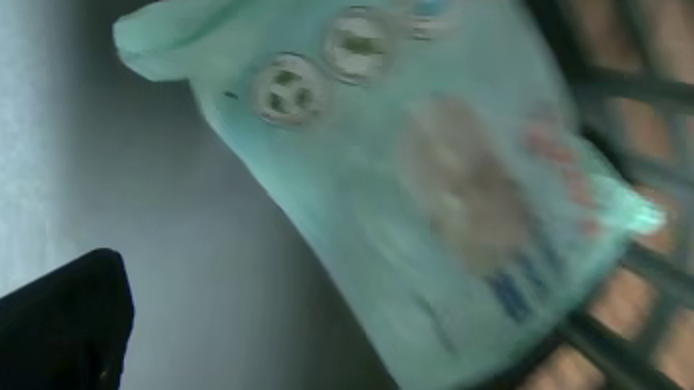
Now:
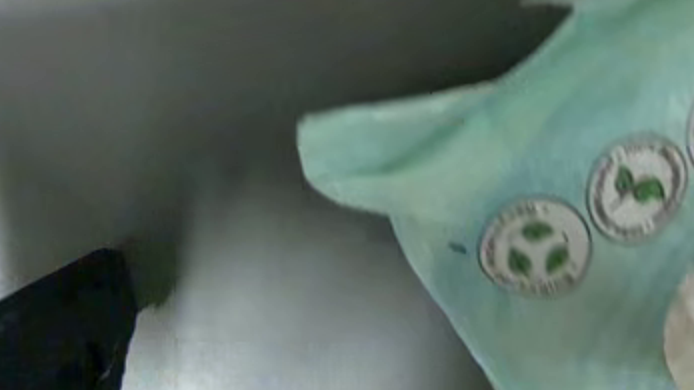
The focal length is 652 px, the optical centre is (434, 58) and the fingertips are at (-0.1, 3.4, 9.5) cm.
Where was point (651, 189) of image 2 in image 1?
[368, 45]
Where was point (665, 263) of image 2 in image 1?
[388, 98]
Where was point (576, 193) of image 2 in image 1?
[311, 50]
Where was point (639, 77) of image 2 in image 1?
out of view
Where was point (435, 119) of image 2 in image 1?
[211, 5]
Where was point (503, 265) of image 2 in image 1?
[264, 105]
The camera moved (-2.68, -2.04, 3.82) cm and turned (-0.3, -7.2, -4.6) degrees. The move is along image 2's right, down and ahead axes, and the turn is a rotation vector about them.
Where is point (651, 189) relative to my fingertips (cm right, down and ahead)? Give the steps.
Match in image 1: (368, 45)
Lens distortion: small
With the camera's turn undone = (368, 45) rotated by (0.3, 7.2, 4.6) degrees = (451, 40)
Parallax in x = 451 − 651 = -200 px
Pixels from centre = 451 − 434 = 17 px
Depth = (focal length × move right − pixels from centre × move ahead) ÷ parallax = (652 × (-2.68) − 17 × 3.82) ÷ (-200) = (-1747.36 − 64.94) ÷ (-200) = -1812.3 ÷ (-200) = 9.1 cm
Right of the camera = (x − centre x) × depth ÷ focal length = (651 − 434) × 9.1 ÷ 652 = 3.0 cm
Down from the camera = (y − centre y) × depth ÷ focal length = (189 − 58) × 9.1 ÷ 652 = 1.8 cm
From the fingertips = (right, down, depth) − fingertips = (3.0, 1.8, 9.1) − (-0.1, 3.4, 9.5) = (3.1, -1.6, -0.4) cm
Between the fingers? maybe
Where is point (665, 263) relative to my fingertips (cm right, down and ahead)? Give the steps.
Match in image 1: (388, 98)
Lens distortion: small
With the camera's turn undone = (388, 98) rotated by (0.3, 7.2, 4.6) degrees = (467, 94)
Parallax in x = 467 − 665 = -198 px
Pixels from centre = 467 − 434 = 33 px
Depth = (focal length × move right − pixels from centre × move ahead) ÷ parallax = (652 × (-2.68) − 33 × 3.82) ÷ (-198) = (-1747.36 − 126.06) ÷ (-198) = -1873.42 ÷ (-198) = 9.5 cm
Right of the camera = (x − centre x) × depth ÷ focal length = (665 − 434) × 9.5 ÷ 652 = 3.4 cm
Down from the camera = (y − centre y) × depth ÷ focal length = (263 − 58) × 9.5 ÷ 652 = 3.0 cm
From the fingertips = (right, down, depth) − fingertips = (3.4, 3.0, 9.5) − (-0.1, 3.4, 9.5) = (3.5, -0.4, 0.0) cm
Between the fingers? maybe
